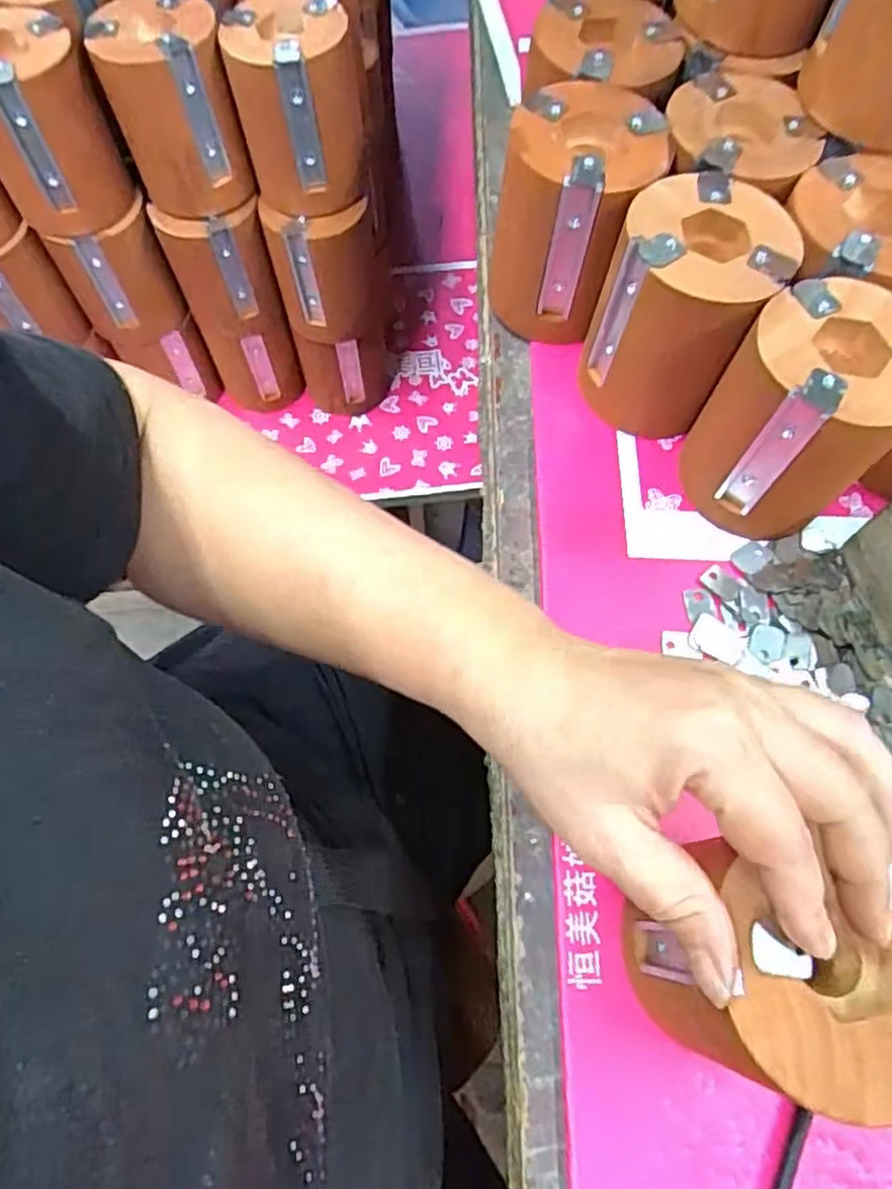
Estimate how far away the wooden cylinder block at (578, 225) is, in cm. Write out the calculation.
Endpoints: (598, 82), (557, 344)
True size ≈ 14.5 cm
Apparent size = √((598 − 557)² + (344 − 82)²) = 265 px
Focal length ≈ 720 px
Distance = focal length × true size / apparent size = 720 × 14.5 / 265 = 39.4 cm
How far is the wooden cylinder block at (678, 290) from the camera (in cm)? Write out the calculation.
Endpoints: (753, 186), (595, 412)
True size ≈ 14.3 cm
Apparent size = √((753 − 595)² + (412 − 186)²) = 276 px
Distance = focal length × true size / apparent size = 720 × 14.3 / 276 = 37.3 cm
